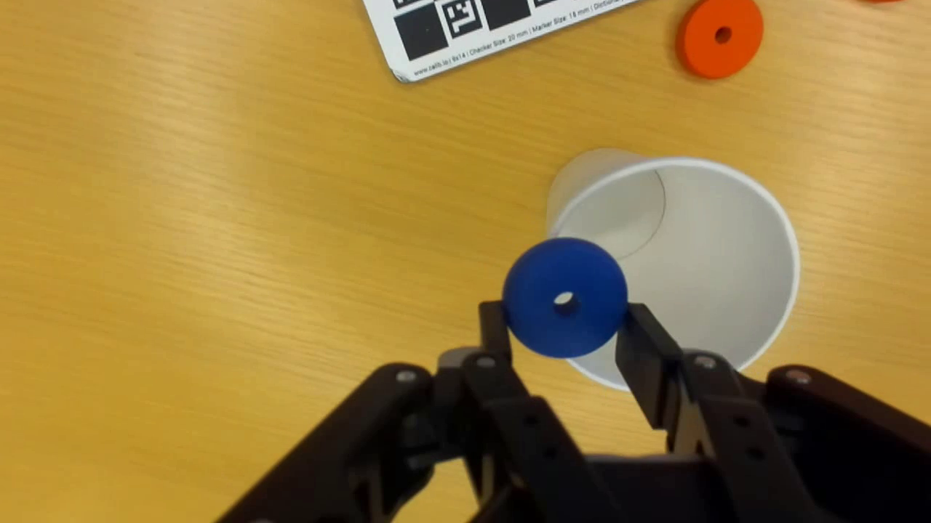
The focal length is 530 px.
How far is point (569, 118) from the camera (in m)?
0.27
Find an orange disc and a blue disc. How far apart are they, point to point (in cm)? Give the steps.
Orange disc: pixel (722, 24), depth ≈ 23.8 cm
Blue disc: pixel (564, 282), depth ≈ 15.8 cm
Offset across the image ≈ 14.1 cm
Depth offset = 23.8 − 15.8 = 8.0 cm
Straight-line distance = √(offset across the image² + depth offset²) = √(14.1² + 8.0²) = 16.2 cm
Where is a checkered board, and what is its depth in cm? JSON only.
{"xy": [438, 33], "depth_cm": 24.9}
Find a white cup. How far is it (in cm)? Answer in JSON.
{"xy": [689, 224], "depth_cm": 26.5}
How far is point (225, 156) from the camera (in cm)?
27.8
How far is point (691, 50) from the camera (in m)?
0.24
